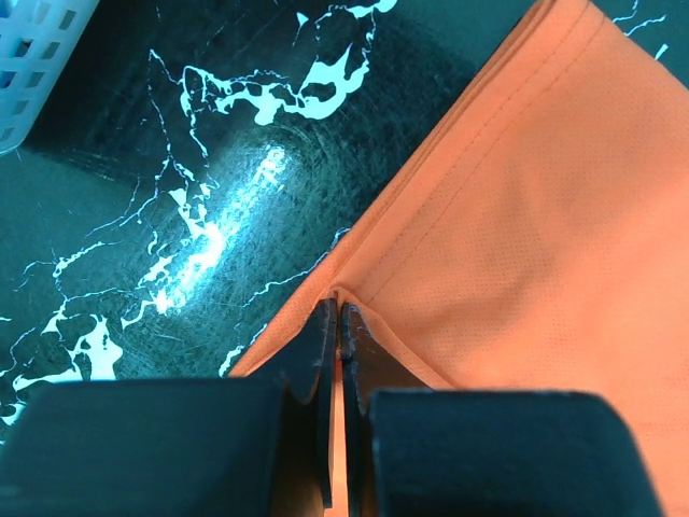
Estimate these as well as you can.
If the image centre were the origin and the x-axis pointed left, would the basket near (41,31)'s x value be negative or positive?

positive

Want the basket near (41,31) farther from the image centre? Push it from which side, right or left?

right

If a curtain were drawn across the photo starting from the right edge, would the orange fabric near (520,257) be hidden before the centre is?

yes

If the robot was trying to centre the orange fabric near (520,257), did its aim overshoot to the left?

yes

